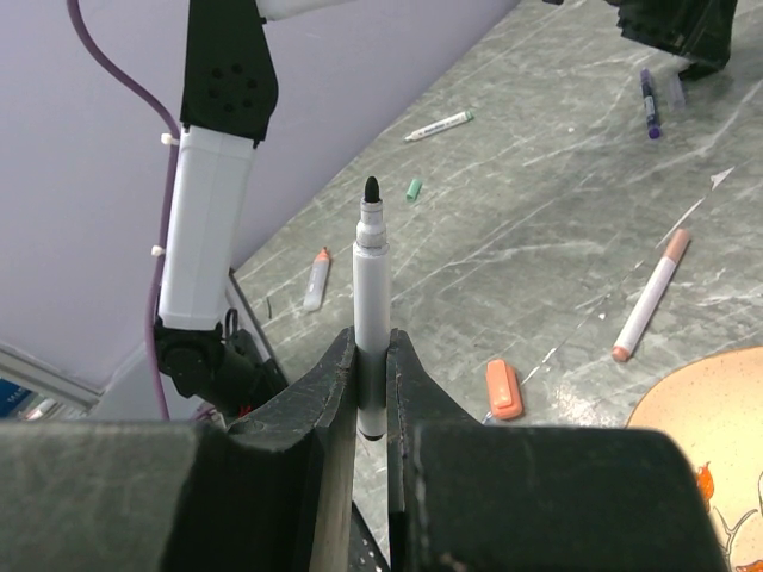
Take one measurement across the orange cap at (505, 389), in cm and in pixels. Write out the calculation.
Physical size ~ 2.6 cm
Edge pixels: (486, 392), (519, 387)
Size in pixels = sqrt((519 - 486)**2 + (392 - 387)**2) = 33 px
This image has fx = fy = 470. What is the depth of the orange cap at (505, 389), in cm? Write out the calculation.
Depth = focal length * physical size / size in pixels = 470 * 2.6 / 33 = 37.0 cm
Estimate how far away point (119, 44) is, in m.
0.589
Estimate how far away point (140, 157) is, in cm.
65.4
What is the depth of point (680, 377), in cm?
29.7
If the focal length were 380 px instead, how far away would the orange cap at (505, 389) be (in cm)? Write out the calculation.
Depth = focal length * physical size / size in pixels = 380 * 2.6 / 33 = 29.9 cm
